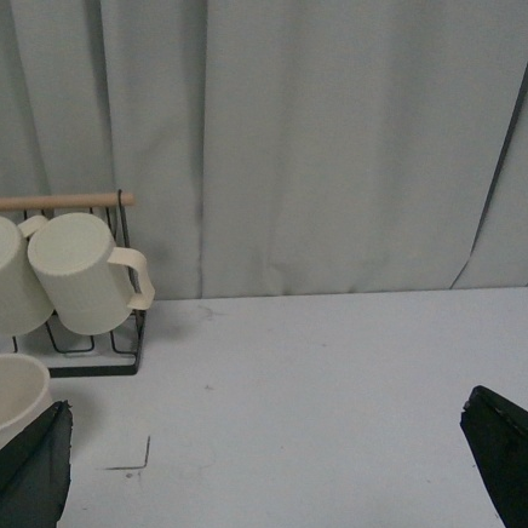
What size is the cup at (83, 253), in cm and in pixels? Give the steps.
Physical size ≈ 11.6 cm
Endpoints: (63, 214), (120, 322)
Size in the image = √((120 − 63)² + (322 − 214)²) = 122 px
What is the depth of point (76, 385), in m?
0.498
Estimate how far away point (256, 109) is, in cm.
47.8
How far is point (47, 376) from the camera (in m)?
0.374
